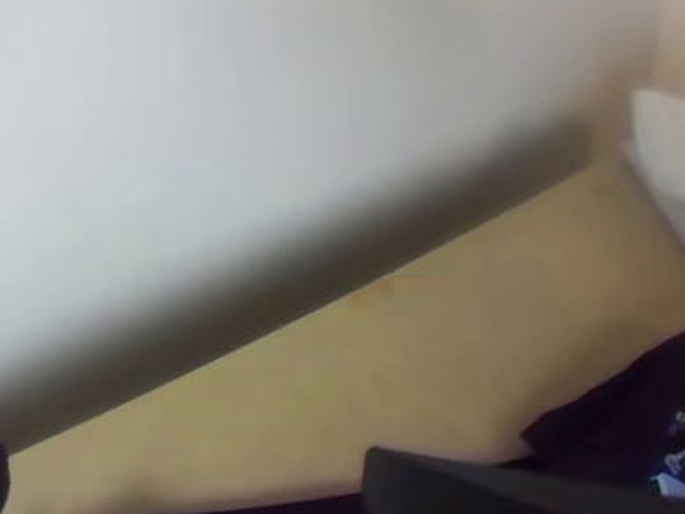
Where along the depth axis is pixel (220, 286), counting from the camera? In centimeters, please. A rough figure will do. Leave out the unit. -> 71
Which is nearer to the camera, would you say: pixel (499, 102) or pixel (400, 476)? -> pixel (400, 476)
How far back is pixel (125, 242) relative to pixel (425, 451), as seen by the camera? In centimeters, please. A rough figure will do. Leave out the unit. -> 19
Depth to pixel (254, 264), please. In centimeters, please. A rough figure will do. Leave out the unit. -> 72
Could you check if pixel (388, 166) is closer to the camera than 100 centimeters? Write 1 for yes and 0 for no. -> 1
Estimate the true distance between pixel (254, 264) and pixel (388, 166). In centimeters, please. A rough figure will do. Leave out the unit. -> 21
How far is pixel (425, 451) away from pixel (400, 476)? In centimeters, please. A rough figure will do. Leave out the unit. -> 33
